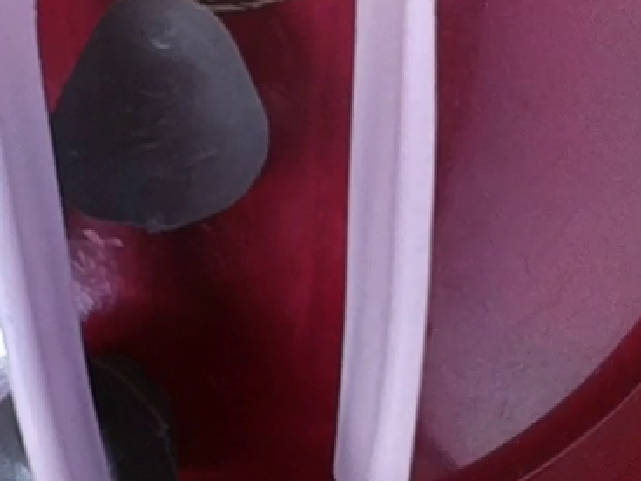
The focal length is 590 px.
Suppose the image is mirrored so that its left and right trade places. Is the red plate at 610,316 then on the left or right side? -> left
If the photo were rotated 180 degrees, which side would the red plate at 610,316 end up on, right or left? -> left
